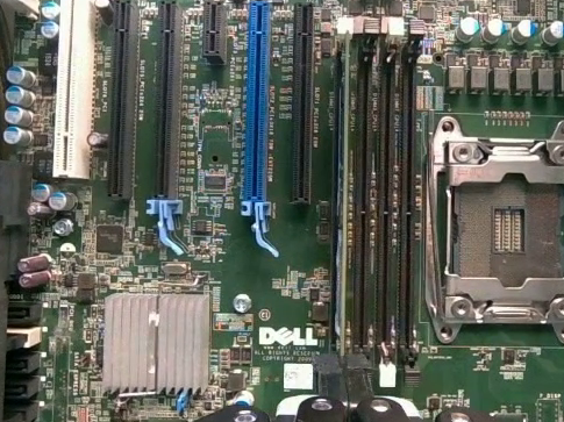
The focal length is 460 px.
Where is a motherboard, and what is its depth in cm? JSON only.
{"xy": [322, 143], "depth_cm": 21.5}
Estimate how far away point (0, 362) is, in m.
0.18
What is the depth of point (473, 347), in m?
0.21
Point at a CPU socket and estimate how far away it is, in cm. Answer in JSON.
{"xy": [508, 245], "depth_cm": 21.2}
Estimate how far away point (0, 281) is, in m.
0.18
